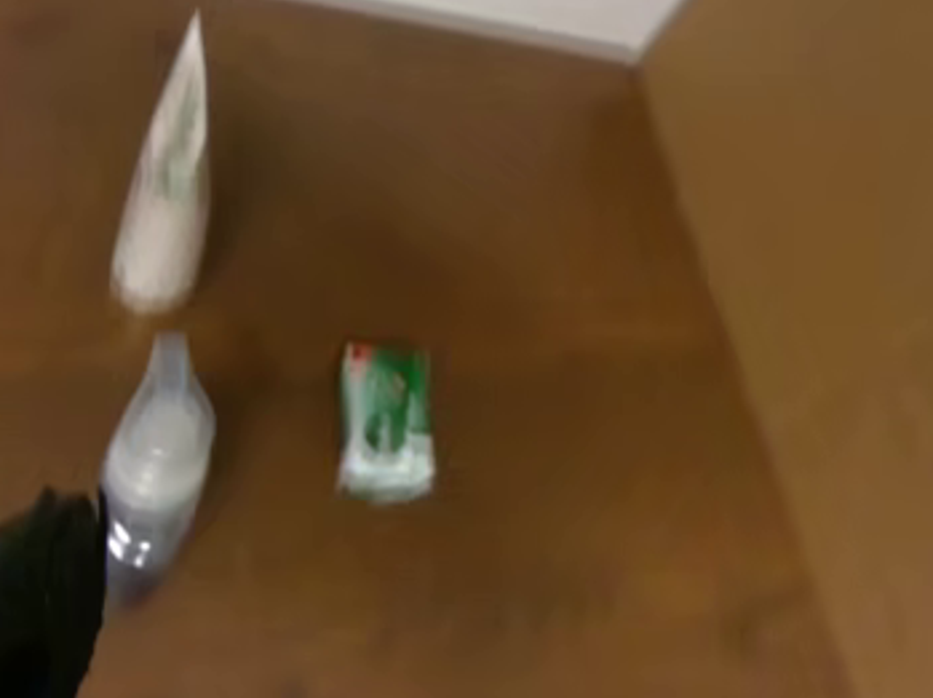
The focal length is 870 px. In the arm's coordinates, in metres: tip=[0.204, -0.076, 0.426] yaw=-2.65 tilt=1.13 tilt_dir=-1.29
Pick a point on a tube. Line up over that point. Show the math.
Tube: at (164, 175)
Going straight down, the gripper lands: below the picture
Error right in the picture ≈ -0.079 m
Error up in the picture ≈ 0.255 m
Picture right, in the arm's axes = (cos(yaw), sin(yaw)) = (cos(-2.65), sin(-2.65)) = (-0.882, -0.472)
Picture up, in the arm's axes = (-sin(yaw), cos(yaw)) = (0.472, -0.882)
Move = error right * picture right + error up * picture up = -0.079 * (-0.882, -0.472) + 0.255 * (0.472, -0.882) = (0.190, -0.188) m
New position = tip + move = (0.204, -0.076) + (0.190, -0.188) = (0.394, -0.264) m
Distance to move = sqrt(0.190^2 + (-0.188)^2) = 0.267 m
Lined up before the move (within 0.02 m)? 0.267 >= 0.02, so no
